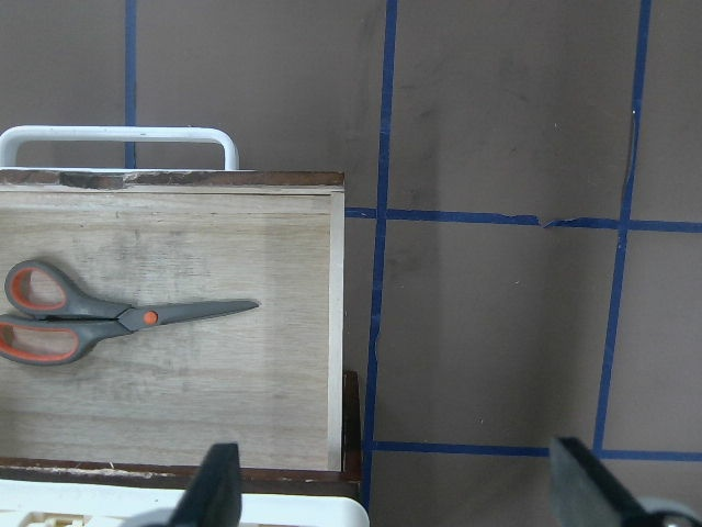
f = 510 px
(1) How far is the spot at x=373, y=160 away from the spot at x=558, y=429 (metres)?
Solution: 0.330 m
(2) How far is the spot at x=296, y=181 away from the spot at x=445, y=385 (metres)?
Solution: 0.291 m
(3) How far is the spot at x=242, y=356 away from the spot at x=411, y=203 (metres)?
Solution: 0.216 m
